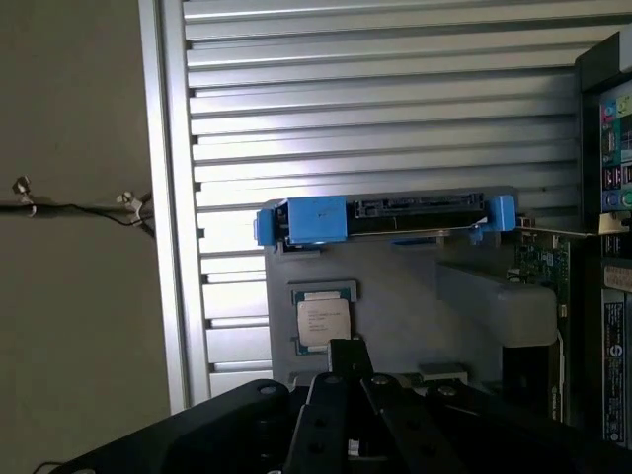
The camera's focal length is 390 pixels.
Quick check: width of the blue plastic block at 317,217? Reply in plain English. The blue plastic block at 317,217: about 25 mm.
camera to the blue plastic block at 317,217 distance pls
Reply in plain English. 171 mm, roughly.
